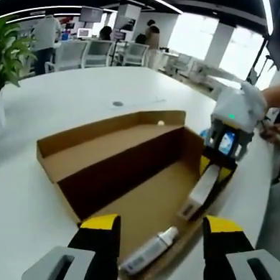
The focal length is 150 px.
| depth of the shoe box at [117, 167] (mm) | 247 |
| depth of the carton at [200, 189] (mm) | 237 |
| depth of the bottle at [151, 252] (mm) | 169 |
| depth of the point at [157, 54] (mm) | 3077 |
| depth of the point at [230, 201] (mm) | 295 |
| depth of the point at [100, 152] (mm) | 251 |
